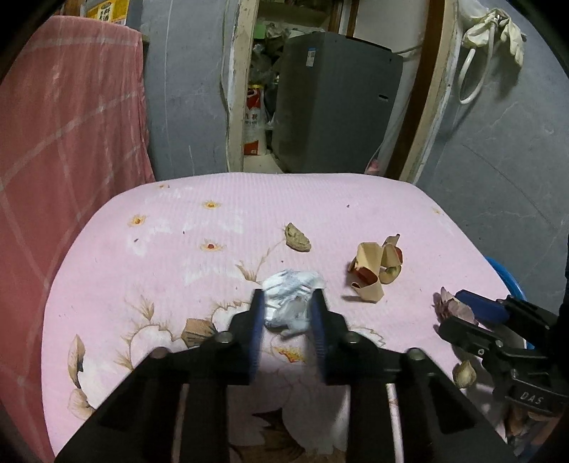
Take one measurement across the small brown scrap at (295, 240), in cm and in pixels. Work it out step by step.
Physical size ≈ 2.8 cm
Endpoints: (284, 228), (307, 252)
Size in the image = √((307 - 284)² + (252 - 228)²) = 33 px
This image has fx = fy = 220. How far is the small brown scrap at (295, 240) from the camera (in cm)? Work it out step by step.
Depth = focal length × physical size / size in the image = 220 × 2.8 / 33 = 18.7 cm
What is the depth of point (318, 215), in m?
0.205
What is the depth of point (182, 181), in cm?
21.4
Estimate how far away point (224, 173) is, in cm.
23.8
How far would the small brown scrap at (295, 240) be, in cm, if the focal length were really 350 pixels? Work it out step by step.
Depth = focal length × physical size / size in the image = 350 × 2.8 / 33 = 29.7 cm
